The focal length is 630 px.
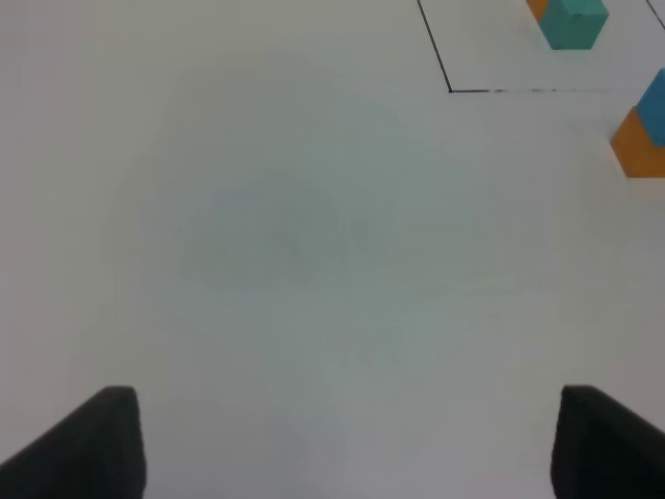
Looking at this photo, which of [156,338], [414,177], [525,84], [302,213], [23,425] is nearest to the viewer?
[23,425]

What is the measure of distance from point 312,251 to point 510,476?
0.599ft

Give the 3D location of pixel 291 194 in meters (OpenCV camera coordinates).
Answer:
(-0.033, -0.042, 0.447)

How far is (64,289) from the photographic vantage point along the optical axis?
0.39 meters

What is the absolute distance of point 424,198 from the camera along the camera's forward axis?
1.506 ft

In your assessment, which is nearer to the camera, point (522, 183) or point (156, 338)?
point (156, 338)

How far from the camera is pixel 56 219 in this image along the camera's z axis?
1.352ft

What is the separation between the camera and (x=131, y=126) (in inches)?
18.28

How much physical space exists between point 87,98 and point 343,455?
1.055 feet

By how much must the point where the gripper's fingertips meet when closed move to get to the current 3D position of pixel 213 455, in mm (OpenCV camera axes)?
(-70, 79, 217)

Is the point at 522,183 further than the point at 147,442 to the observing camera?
Yes

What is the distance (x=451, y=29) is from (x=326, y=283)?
296 millimetres

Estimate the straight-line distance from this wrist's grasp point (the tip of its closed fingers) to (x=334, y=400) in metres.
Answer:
0.25

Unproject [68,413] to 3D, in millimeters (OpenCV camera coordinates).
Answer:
(-146, 86, 344)

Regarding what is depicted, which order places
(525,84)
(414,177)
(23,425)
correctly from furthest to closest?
(525,84) > (414,177) > (23,425)

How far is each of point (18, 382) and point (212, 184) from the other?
175mm

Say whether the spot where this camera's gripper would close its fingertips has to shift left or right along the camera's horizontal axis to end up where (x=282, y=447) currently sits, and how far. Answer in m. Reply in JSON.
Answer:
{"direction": "left", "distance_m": 0.034}

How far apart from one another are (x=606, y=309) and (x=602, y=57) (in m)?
0.27

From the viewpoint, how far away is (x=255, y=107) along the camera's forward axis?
49.0cm

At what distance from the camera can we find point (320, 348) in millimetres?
383

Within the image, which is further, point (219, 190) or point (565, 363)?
point (219, 190)

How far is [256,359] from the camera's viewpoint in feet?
1.23

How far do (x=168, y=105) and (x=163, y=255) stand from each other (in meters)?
0.14

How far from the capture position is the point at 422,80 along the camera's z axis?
530 millimetres

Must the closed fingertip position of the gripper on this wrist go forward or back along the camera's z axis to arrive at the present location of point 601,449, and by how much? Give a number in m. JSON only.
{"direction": "back", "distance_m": 0.019}

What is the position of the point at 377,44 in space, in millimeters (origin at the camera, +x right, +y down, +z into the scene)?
(34, -181, 549)

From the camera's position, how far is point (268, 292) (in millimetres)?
401
